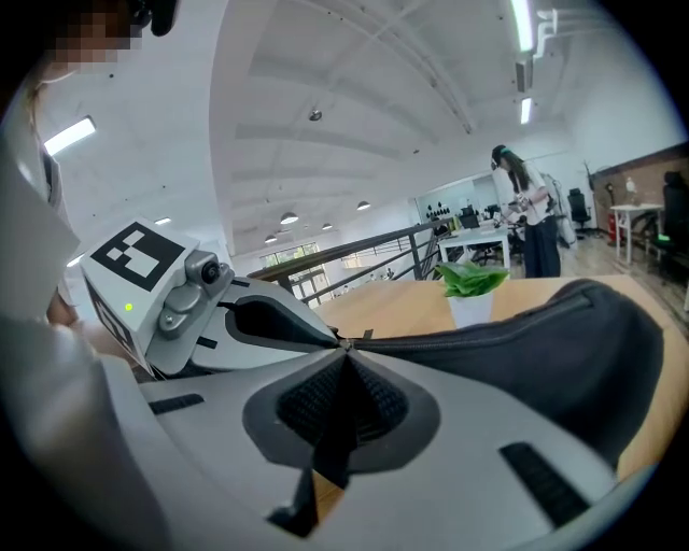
**Question:** Can you measure the spot at [277, 151] to the spot at [247, 163]? (Unit: metres)
**Answer:** 0.78 meters

**Question:** Need to know the nearer one: the spot at [247, 163] or the spot at [438, 151].
**Answer:** The spot at [247, 163]

**Question:** From the camera's point of view, is the spot at [425, 312] or the spot at [309, 146] farther away?
**Answer:** The spot at [309, 146]

**Question:** i need the depth for the spot at [277, 151]
(Unit: metres)
**Answer:** 3.14 meters

**Question:** how far away is the spot at [253, 200] from the camera in this shot
(Unit: metres)
**Answer:** 4.61 meters

**Question:** quick q: the spot at [245, 284] under 0.2 meters from the cam? Reply YES or NO.
**Answer:** YES

